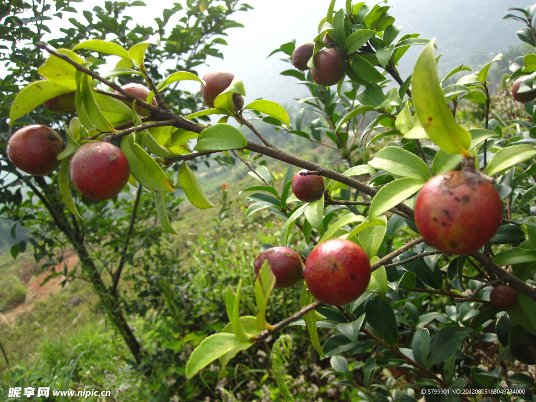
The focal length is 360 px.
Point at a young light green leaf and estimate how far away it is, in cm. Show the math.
Location: (436, 107)
Edges: (419, 55), (454, 153)
Apparent span = sqrt((454 - 419)**2 + (153 - 55)**2) = 104 px
Physical span ~ 4.3 cm
Depth = focal length * physical span / apparent span = 360 * 4.3 / 104 = 14.9 cm
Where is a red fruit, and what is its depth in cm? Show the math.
Location: (458, 211)
Edges: (415, 221), (501, 202)
Apparent span = sqrt((501 - 415)**2 + (221 - 202)**2) = 88 px
Physical span ~ 3.6 cm
Depth = focal length * physical span / apparent span = 360 * 3.6 / 88 = 14.7 cm
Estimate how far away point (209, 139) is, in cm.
21.0
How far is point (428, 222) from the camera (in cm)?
15.0
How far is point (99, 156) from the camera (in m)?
0.18
